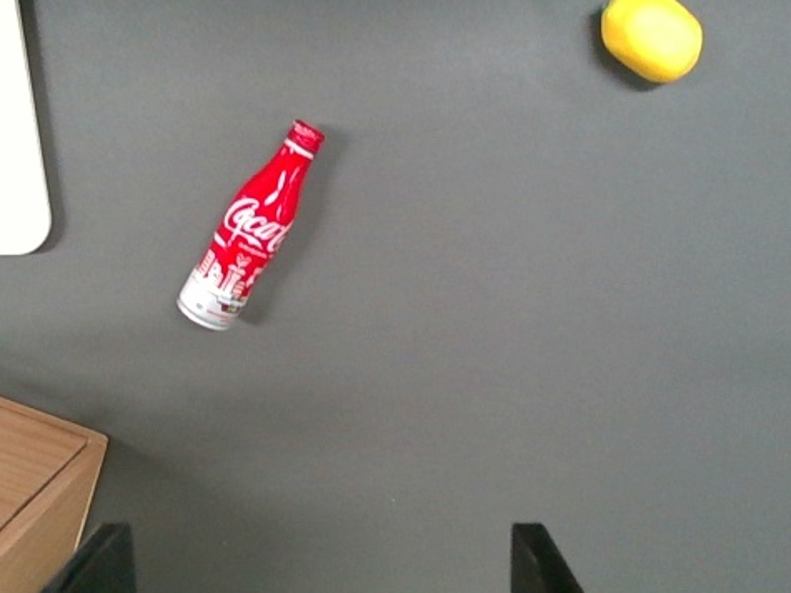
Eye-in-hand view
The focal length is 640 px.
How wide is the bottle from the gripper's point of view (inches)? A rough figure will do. 2 inches
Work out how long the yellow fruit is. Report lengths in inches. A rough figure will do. 3 inches
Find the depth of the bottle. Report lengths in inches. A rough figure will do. 20 inches
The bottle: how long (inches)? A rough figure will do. 7 inches
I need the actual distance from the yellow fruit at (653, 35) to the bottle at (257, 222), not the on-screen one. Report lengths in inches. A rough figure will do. 13 inches
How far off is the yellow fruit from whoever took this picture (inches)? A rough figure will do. 19 inches
